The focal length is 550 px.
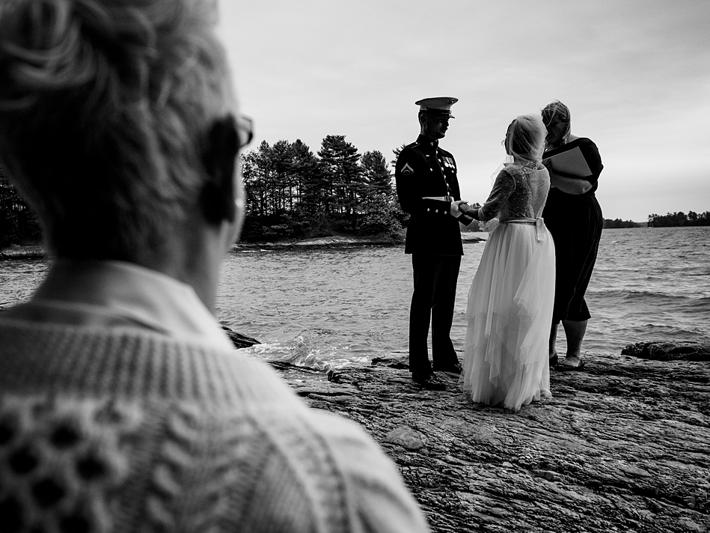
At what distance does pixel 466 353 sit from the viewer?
5027mm

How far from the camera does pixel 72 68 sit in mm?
641

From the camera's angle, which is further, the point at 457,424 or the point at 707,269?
the point at 707,269

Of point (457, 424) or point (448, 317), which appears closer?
point (457, 424)

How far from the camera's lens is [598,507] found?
9.88 ft

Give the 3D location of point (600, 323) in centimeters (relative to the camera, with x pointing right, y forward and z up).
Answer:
(612, 1388, -140)

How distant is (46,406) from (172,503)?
0.17m

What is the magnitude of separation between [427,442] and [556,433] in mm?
988

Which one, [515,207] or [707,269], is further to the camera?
[707,269]

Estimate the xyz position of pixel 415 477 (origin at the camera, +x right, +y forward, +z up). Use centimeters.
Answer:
(37, 337, -128)

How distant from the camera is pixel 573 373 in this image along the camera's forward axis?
19.7ft

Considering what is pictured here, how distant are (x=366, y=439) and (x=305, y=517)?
145 mm

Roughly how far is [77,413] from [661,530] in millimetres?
3077

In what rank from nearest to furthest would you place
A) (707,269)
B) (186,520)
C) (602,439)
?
(186,520) < (602,439) < (707,269)

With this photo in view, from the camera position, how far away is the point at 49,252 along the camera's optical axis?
75cm

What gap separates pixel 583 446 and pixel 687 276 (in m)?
26.6

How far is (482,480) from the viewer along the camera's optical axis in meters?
3.30

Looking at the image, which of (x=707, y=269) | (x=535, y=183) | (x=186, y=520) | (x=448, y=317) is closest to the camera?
(x=186, y=520)

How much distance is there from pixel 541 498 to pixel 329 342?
7499mm

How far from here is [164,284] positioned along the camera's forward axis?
693 millimetres

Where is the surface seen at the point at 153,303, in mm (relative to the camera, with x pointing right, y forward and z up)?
(-250, 678, -46)

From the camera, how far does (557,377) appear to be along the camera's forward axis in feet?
19.1

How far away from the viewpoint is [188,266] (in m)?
0.76
